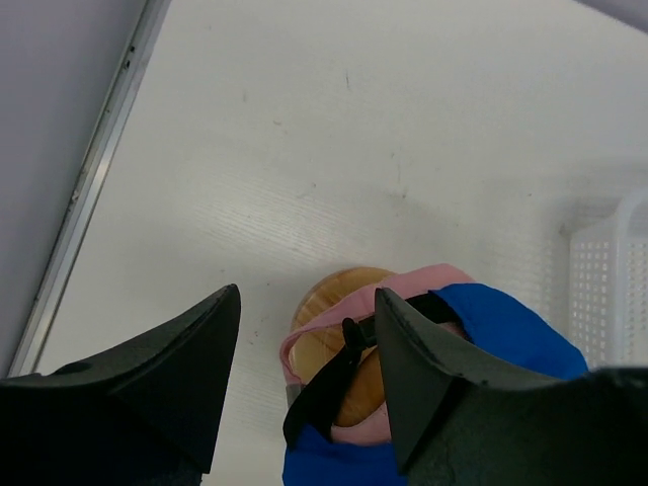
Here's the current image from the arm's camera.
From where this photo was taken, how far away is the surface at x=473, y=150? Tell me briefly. About 43.3 cm.
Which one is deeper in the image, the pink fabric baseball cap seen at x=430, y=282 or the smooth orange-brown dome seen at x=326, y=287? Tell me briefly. The smooth orange-brown dome, I'd say.
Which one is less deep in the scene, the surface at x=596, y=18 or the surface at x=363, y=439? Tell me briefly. The surface at x=363, y=439, I think.
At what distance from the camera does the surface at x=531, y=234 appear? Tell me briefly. Close to 44.1 cm.
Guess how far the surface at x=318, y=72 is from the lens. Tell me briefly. It's roughly 41.1 cm from the lens.
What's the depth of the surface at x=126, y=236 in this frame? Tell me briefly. Approximately 38.5 cm.
